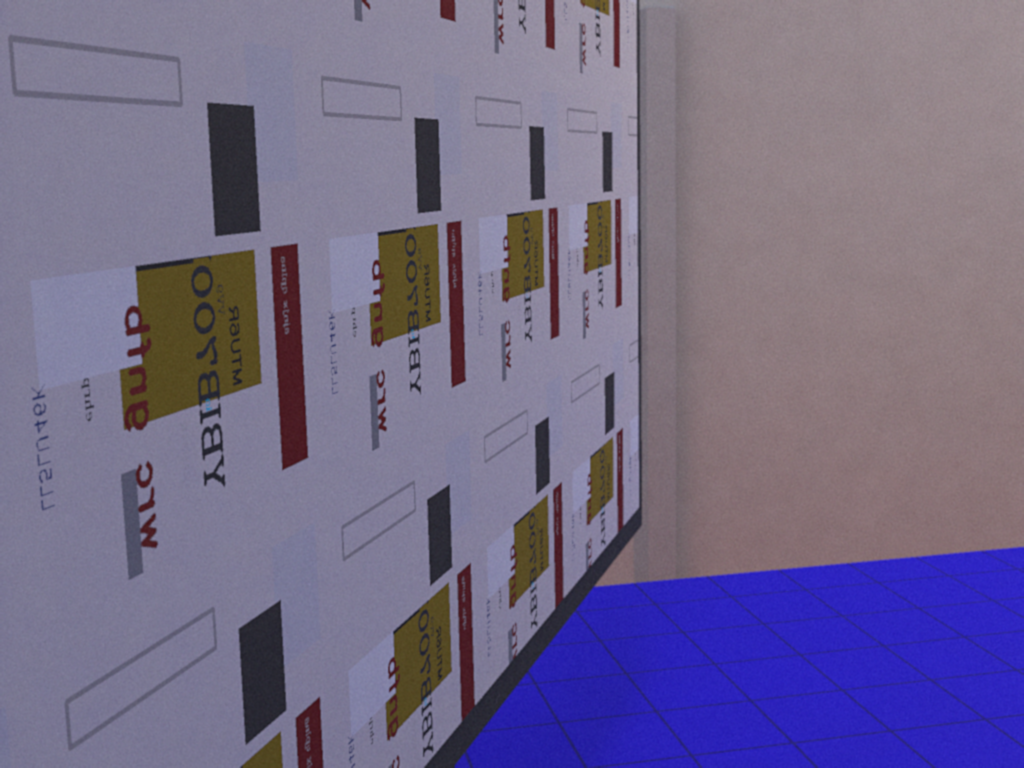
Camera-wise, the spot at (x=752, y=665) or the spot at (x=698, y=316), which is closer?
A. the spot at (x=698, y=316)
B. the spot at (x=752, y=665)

B

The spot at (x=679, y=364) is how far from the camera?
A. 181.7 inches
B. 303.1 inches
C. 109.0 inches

C

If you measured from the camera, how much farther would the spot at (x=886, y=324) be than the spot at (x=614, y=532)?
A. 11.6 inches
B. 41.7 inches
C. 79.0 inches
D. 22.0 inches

C

